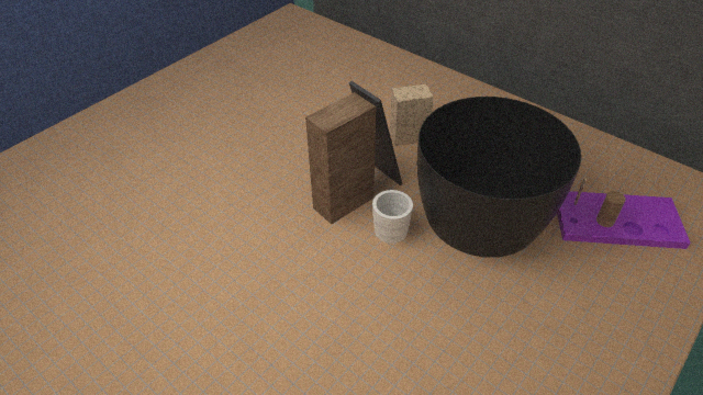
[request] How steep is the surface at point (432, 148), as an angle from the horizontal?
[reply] 82°.
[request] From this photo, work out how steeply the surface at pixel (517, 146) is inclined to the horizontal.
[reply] 81°.
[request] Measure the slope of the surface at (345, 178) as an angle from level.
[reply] 90°.
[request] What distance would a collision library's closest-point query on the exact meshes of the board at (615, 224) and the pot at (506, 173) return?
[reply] 2.2 cm.
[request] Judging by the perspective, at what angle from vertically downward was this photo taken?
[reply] 45°.
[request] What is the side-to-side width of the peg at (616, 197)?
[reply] 2.5 cm.
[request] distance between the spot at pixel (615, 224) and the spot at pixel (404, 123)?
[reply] 34.9 cm.
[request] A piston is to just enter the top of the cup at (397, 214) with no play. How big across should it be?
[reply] 4.6 cm.
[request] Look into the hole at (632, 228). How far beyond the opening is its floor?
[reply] 0.8 cm.
